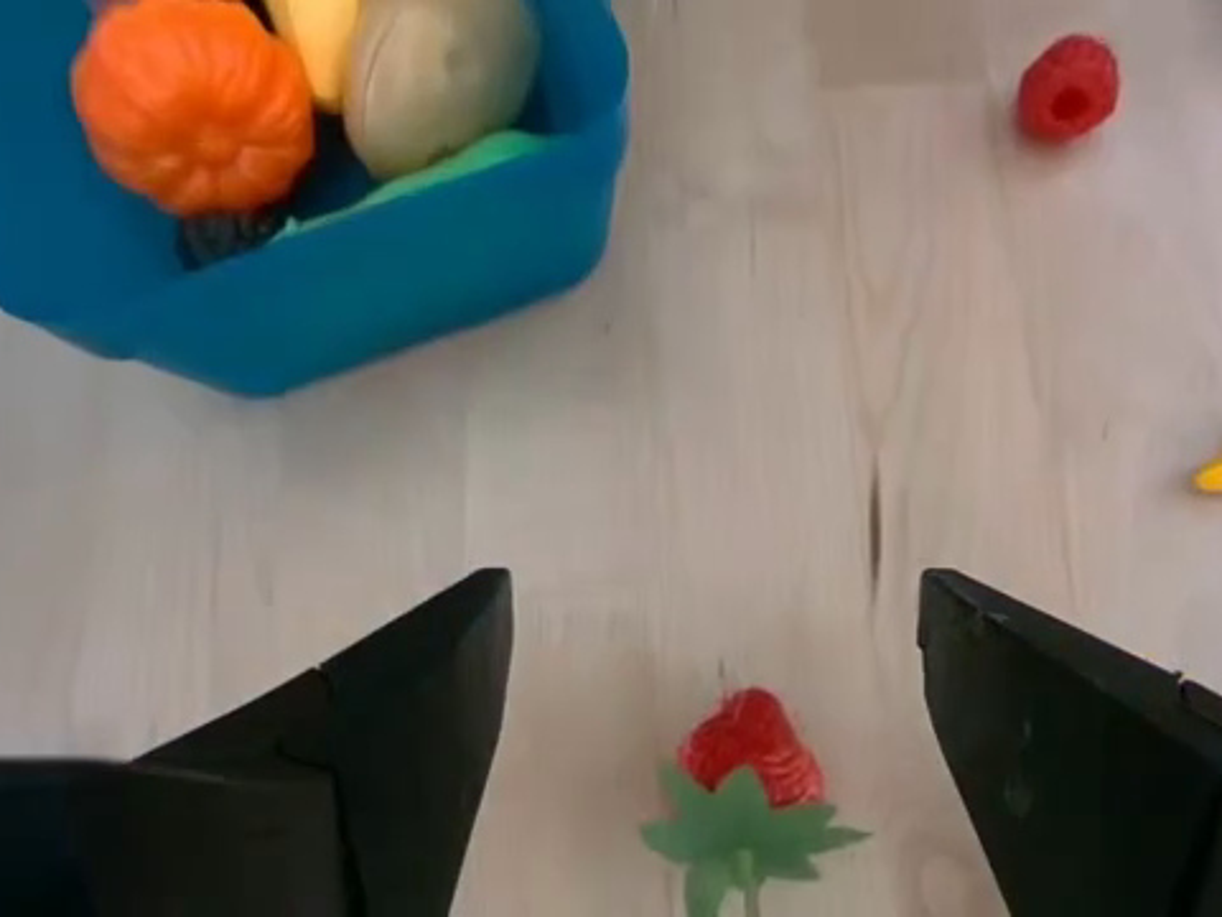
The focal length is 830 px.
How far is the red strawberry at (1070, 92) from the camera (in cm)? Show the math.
Actual size ≈ 2.2 cm
Edge pixels: (1037, 59), (1102, 124)
Size in the image = √((1102 − 1037)² + (124 − 59)²) = 92 px
Depth = focal length × actual size ÷ size in the image = 830 × 2.2 ÷ 92 = 19.8 cm
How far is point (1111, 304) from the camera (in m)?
0.199
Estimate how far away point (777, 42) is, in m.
0.224
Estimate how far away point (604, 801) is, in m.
0.176
